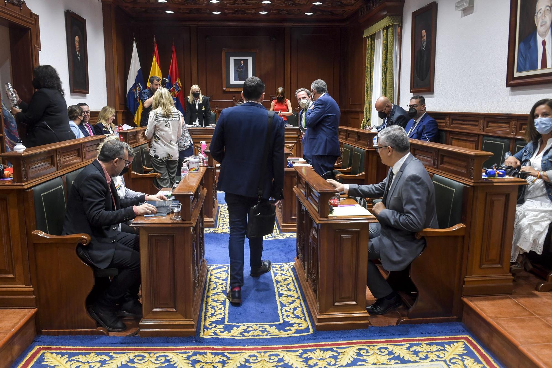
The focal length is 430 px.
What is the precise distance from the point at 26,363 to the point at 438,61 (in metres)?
5.67

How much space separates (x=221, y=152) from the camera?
3051 millimetres

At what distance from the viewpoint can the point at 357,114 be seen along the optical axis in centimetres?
906

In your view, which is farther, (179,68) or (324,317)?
(179,68)

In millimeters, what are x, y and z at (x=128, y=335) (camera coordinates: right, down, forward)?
(-882, 903, 2588)

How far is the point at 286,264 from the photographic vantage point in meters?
3.77

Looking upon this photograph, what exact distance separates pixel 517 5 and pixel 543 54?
628mm

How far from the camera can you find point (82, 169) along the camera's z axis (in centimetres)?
289

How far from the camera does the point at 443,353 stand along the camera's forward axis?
238 centimetres

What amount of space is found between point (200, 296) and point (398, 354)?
1323mm

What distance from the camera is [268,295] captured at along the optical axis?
3158 millimetres

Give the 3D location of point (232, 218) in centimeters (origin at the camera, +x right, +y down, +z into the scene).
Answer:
(-31, 25, 312)

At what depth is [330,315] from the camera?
8.62ft

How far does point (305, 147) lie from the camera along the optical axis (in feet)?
15.5

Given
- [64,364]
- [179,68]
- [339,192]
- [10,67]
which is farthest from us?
[179,68]

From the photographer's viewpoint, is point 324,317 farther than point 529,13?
No

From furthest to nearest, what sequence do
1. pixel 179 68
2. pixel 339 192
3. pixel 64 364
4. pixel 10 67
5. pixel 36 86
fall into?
pixel 179 68, pixel 10 67, pixel 36 86, pixel 339 192, pixel 64 364

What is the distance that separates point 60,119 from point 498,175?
3484 millimetres

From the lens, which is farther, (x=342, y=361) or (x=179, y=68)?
(x=179, y=68)

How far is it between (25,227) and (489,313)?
2712mm

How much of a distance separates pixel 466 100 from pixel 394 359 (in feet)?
12.7

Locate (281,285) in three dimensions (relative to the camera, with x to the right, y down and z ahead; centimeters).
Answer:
(4, 78, 335)

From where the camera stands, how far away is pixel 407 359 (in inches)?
91.5
